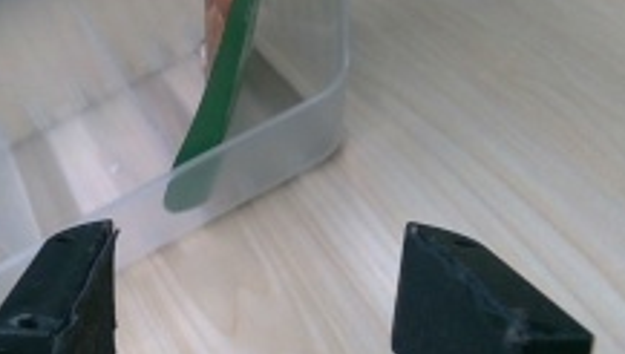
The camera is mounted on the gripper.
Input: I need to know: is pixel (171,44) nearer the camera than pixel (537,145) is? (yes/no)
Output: No
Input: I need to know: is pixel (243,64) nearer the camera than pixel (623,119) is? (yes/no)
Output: Yes
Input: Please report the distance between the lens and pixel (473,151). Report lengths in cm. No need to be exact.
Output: 30
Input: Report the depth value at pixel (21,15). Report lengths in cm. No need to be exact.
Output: 31
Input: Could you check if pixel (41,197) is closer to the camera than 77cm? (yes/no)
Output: Yes
